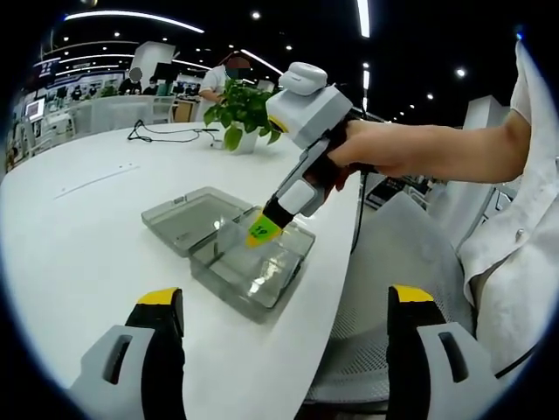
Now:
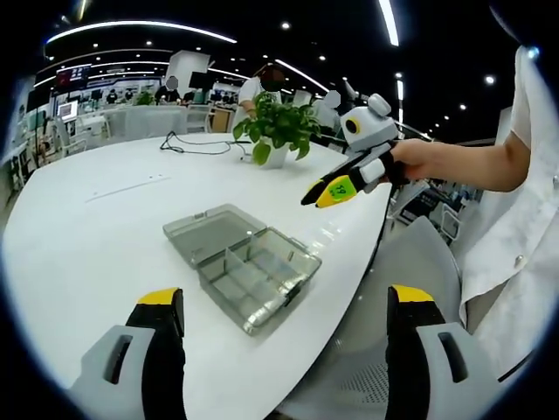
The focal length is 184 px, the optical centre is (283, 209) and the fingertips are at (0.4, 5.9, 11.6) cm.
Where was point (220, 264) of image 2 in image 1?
[211, 248]
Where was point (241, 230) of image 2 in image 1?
[226, 212]
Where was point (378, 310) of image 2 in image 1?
[371, 286]
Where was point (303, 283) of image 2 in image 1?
[301, 261]
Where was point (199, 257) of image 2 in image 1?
[188, 243]
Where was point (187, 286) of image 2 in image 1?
[178, 277]
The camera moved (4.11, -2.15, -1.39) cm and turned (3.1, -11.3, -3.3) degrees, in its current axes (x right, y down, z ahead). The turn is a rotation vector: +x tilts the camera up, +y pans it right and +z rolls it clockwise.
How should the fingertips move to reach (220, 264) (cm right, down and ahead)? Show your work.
Match in image 1: (211, 248)
Lens distortion: small
With the camera's turn undone = (211, 248) rotated by (-3.1, 11.3, 3.3) degrees = (247, 253)
Parallax in x = 247 − 220 = 27 px
Pixels from centre = 247 − 283 = -36 px
Depth = (focal length × move right − pixels from centre × move ahead) ÷ parallax = (184 × 4.11 − (-36) × (-1.39)) ÷ 27 = (756.24 − 50.04) ÷ 27 = 706.2 ÷ 27 = 26.2 cm
Right of the camera ≈ -9.6 cm
Down from the camera ≈ 8.5 cm
From the fingertips = (right, down, depth) − fingertips = (-9.6, 8.5, 26.2) − (0.4, 5.9, 11.6) = (-10.0, 2.6, 14.6) cm
Between the fingers? no
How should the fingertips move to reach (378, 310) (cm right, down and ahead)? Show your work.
Match in image 1: (371, 286)
Lens distortion: too large to triangulate
Depth by eye ≈ 23.2 cm
Right of the camera ≈ 15.1 cm
Down from the camera ≈ 16.0 cm
From the fingertips = (right, down, depth) − fingertips = (15.1, 16.0, 23.2) − (0.4, 5.9, 11.6) = (14.7, 10.1, 11.6) cm
Between the fingers? no
